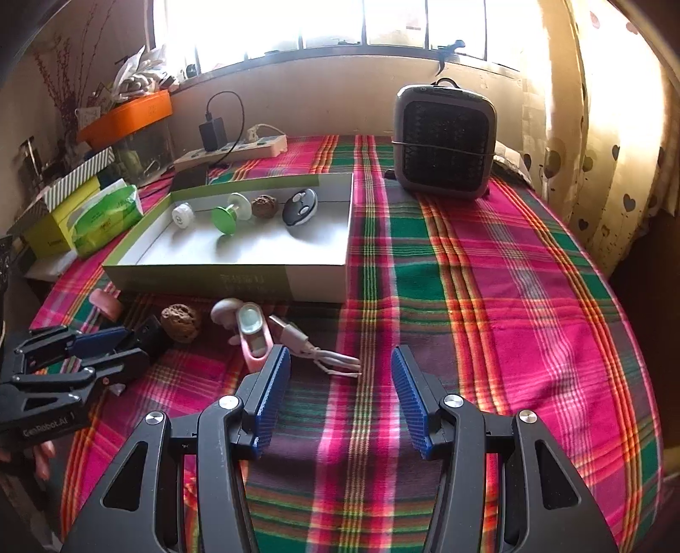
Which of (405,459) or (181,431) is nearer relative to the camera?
(181,431)

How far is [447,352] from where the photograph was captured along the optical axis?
14.9 centimetres

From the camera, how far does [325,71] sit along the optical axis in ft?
1.411

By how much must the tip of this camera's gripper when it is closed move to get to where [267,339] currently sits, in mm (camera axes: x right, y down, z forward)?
(-41, -6, 12)

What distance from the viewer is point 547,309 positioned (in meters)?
0.162

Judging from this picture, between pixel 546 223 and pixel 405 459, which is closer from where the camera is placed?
pixel 405 459

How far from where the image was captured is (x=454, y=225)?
0.245 metres

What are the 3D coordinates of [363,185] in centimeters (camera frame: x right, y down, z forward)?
(3.1, -12.6, 31.2)

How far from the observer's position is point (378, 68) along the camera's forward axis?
41.2 cm

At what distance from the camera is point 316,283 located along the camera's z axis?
0.167 meters

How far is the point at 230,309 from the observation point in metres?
0.155

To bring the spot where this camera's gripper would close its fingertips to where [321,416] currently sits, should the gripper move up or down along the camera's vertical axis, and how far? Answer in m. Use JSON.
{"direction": "down", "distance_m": 0.034}

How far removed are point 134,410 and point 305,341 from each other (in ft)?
0.438

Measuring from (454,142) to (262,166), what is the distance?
30.0 centimetres

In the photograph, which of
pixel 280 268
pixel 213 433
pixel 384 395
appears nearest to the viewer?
pixel 213 433

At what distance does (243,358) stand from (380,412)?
3.53 inches

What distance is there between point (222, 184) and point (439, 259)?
0.249m

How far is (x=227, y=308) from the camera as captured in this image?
0.154 meters

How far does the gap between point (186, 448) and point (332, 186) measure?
26.0 centimetres

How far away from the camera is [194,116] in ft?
1.636

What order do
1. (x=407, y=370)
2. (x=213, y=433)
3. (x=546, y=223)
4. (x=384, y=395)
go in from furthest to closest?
(x=546, y=223)
(x=384, y=395)
(x=407, y=370)
(x=213, y=433)

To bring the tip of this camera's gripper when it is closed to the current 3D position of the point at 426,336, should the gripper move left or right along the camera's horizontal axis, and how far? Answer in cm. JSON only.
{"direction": "right", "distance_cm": 5.5}

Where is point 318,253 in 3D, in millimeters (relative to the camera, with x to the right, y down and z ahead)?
(-17, -27, 219)

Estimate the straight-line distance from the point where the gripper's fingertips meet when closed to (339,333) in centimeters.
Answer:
3.5

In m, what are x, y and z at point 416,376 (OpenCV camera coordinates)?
(0.029, 0.034, 0.091)

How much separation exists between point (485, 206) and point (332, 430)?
295mm

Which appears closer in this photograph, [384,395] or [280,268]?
[384,395]
